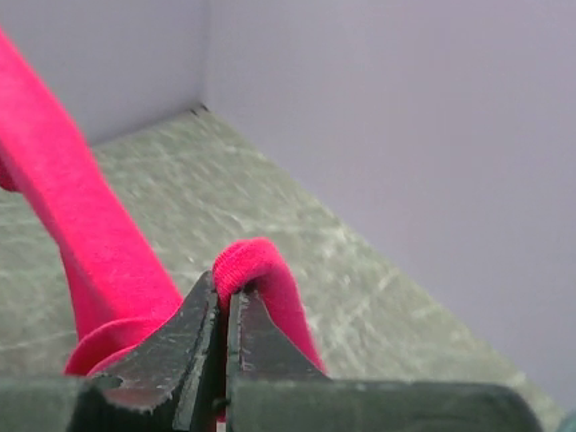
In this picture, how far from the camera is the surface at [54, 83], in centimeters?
89.5cm
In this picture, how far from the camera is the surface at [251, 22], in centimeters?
94.9cm
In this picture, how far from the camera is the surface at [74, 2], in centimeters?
83.8cm
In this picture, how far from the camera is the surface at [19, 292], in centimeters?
74.5cm
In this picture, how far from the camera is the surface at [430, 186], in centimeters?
79.1cm
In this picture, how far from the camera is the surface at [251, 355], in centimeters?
8.6cm
